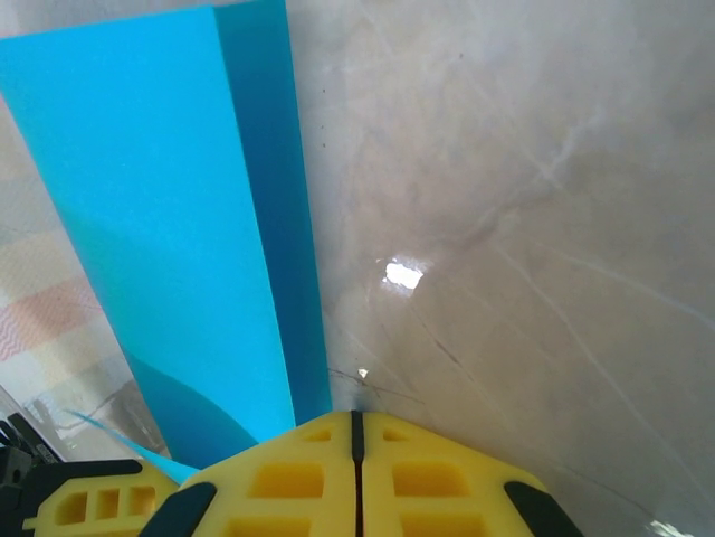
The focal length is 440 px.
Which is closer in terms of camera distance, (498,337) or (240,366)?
(498,337)

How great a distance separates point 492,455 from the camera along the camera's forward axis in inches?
2.94

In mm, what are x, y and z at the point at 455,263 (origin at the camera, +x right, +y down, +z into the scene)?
(15, -1, 63)

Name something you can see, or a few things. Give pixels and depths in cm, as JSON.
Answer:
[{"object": "sheet", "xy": [158, 201], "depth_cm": 8.9}]

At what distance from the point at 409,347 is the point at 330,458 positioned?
0.022 meters

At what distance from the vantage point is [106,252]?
0.118 meters

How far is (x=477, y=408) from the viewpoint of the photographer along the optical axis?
0.237 ft

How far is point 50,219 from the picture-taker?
157 mm

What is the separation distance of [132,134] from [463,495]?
0.084 m

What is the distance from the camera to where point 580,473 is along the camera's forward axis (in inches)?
2.57

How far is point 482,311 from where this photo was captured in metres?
0.064

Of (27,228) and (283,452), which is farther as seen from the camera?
(27,228)

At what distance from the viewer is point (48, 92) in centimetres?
9.5

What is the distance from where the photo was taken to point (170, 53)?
0.066 metres

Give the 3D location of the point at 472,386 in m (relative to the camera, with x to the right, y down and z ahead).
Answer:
(0.019, 0.019, 0.071)

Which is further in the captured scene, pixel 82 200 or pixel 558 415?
pixel 82 200

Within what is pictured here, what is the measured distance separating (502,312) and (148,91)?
6.8 cm
